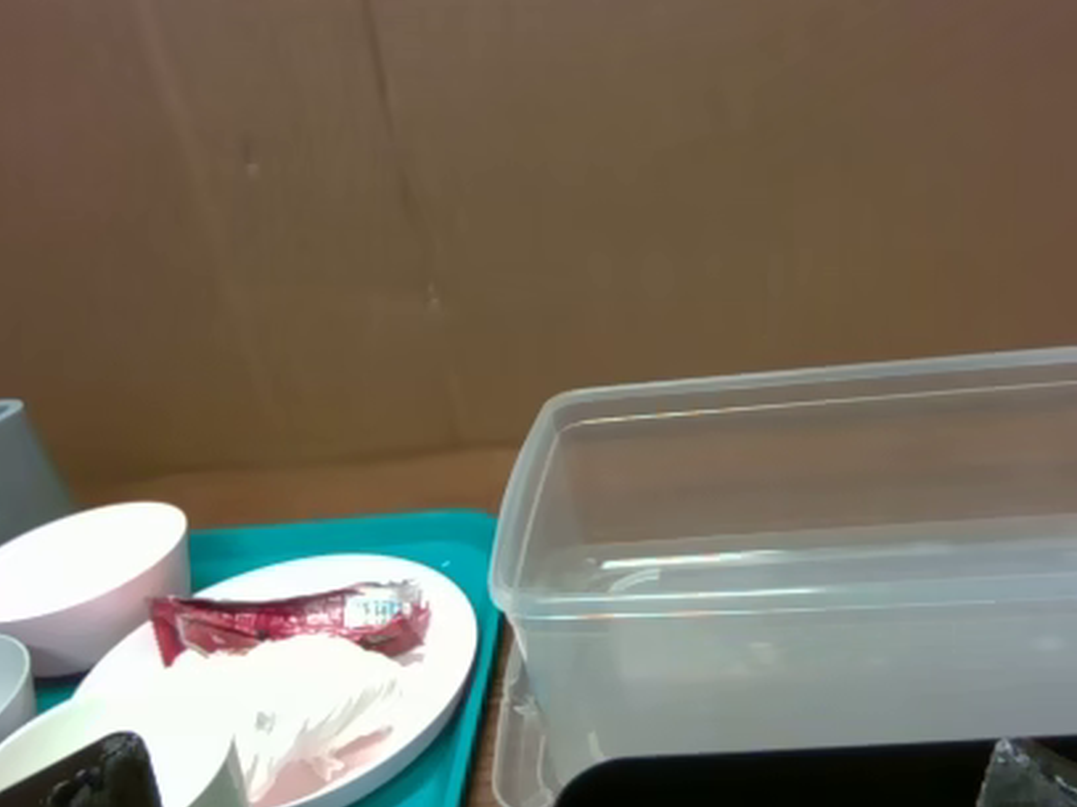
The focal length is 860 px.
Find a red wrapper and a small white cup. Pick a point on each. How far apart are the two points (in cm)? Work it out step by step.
Red wrapper: at (374, 615), depth ≈ 42.8 cm
Small white cup: at (86, 607), depth ≈ 41.7 cm
Difference across the image ≈ 13.9 cm
Depth difference = 42.8 - 41.7 = 1.1 cm
Total distance = sqrt(difference across the image^2 + depth difference^2) = sqrt(13.9^2 + 1.1^2) = 13.9 cm
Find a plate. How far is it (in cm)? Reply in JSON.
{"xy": [302, 800], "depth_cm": 32.2}
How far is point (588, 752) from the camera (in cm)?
32.9
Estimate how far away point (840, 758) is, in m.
0.268
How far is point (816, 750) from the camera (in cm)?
27.0
